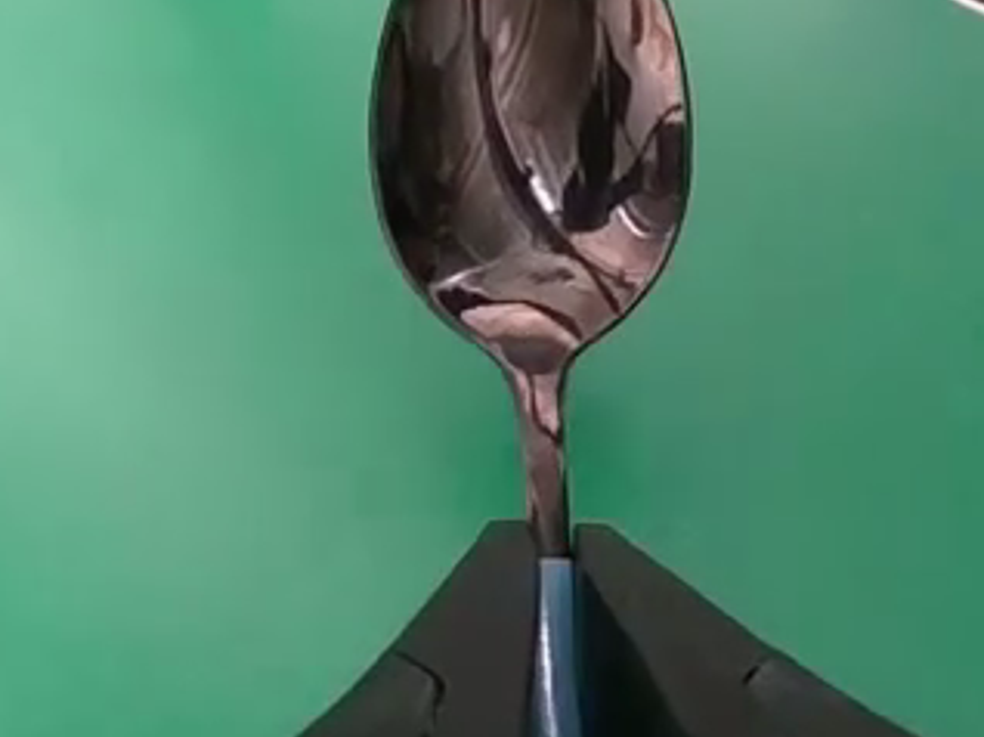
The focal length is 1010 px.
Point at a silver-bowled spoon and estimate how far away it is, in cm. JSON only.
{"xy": [530, 128], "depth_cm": 12.3}
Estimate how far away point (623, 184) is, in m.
0.123
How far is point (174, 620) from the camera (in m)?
0.144
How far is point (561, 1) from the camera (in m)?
0.120
